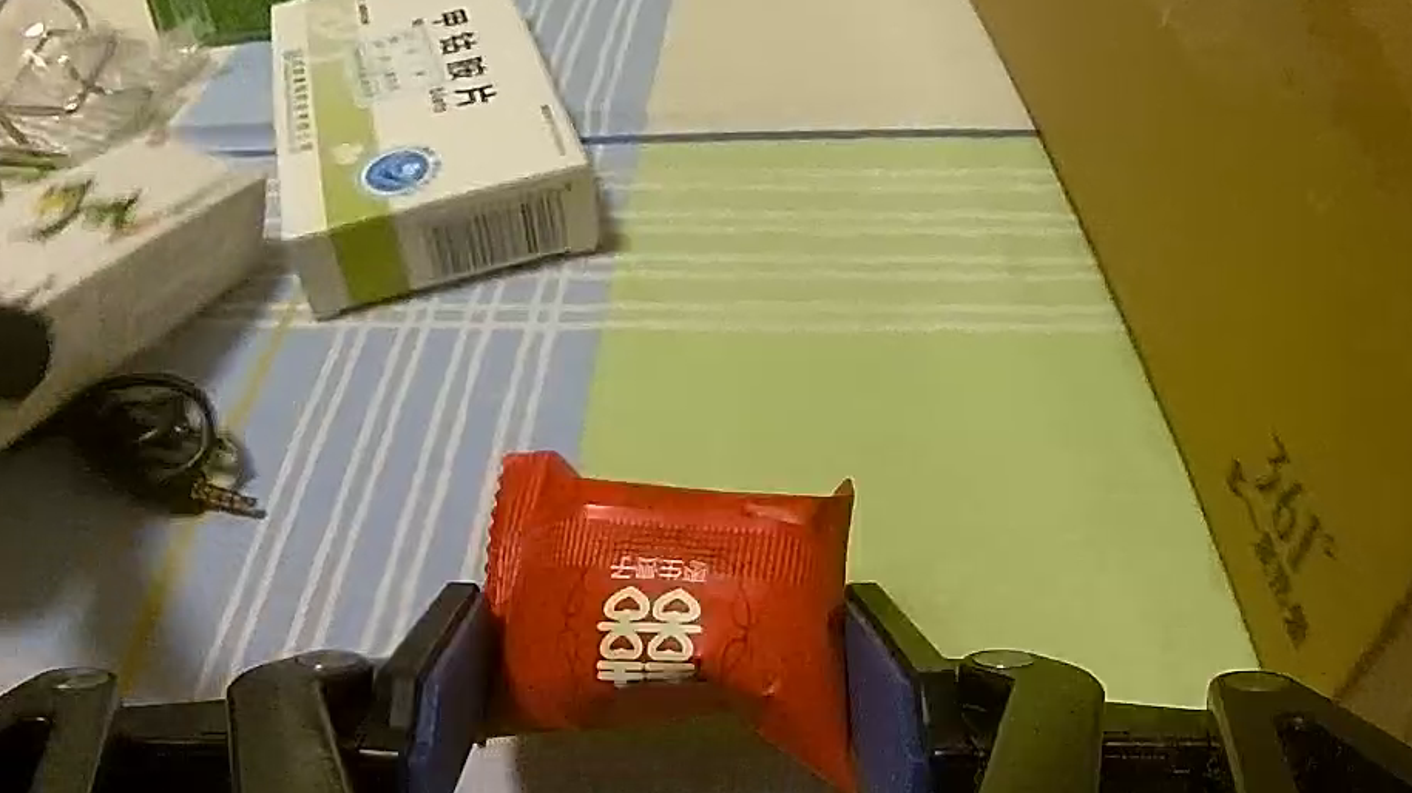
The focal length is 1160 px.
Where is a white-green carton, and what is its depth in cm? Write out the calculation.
Pixel: (428, 147)
Endpoints: (278, 165), (556, 95)
Apparent size = √((556 − 278)² + (165 − 95)²) = 287 px
Actual size ≈ 7.0 cm
Distance from the camera = focal length × actual size ÷ apparent size = 1160 × 7.0 ÷ 287 = 28.3 cm
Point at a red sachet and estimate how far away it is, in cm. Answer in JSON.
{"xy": [633, 599], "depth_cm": 13.2}
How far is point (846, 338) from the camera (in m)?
0.245
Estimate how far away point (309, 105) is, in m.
0.286
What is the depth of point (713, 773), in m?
0.173
